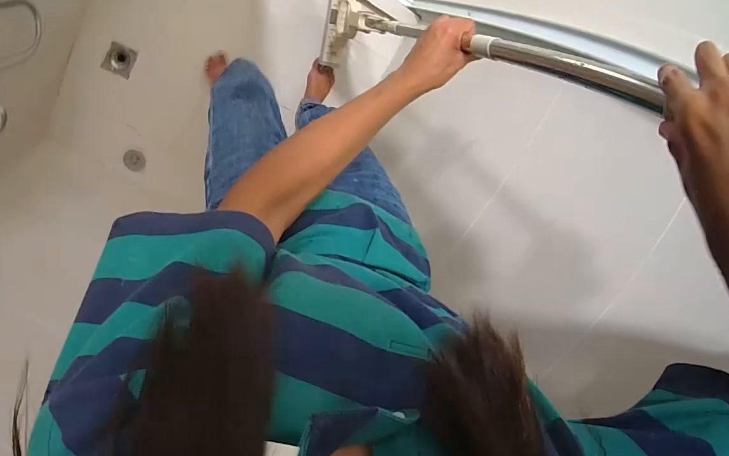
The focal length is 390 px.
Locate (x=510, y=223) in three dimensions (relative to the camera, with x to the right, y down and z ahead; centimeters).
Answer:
(23.8, -0.1, 60.0)

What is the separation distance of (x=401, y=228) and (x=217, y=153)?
28.9cm

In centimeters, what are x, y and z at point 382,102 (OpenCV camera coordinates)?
(2.1, -12.3, 37.5)

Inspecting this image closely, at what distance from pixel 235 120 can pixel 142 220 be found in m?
0.332

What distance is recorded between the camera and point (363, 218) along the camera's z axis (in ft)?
1.425

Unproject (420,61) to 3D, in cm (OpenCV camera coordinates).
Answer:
(6.7, -17.4, 39.4)

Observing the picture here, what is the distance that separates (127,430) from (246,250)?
147 millimetres

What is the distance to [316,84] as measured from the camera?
42.50 inches

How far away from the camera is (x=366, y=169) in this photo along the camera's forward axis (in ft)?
1.982

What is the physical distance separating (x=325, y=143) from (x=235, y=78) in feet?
1.270

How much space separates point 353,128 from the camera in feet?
1.152

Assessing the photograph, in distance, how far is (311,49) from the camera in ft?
3.453

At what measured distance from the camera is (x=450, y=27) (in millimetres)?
390

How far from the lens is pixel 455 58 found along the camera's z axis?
402mm

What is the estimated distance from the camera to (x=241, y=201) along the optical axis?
0.300 m

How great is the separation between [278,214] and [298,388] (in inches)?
6.35

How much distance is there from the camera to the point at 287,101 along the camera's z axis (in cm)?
116.2

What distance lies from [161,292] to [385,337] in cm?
13.5
